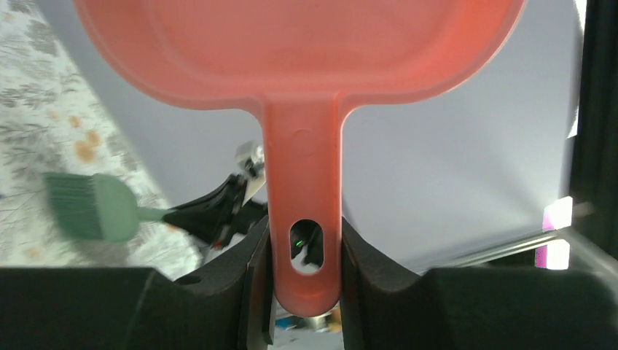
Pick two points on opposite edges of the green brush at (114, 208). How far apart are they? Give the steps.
Actual size ≈ 15.5 cm
Endpoints: (50, 202), (166, 214)
Size in pixels = √((166 - 50)² + (214 - 202)²) = 117 px
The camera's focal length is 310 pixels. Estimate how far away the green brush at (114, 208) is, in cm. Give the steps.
Distance = focal length × actual size / size in pixels = 310 × 15.5 / 117 = 41.1 cm
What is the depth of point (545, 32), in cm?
67.5
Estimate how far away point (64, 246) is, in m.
0.432
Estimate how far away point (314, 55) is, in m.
0.112
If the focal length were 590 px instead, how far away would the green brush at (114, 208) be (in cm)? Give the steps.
Distance = focal length × actual size / size in pixels = 590 × 15.5 / 117 = 78.2 cm
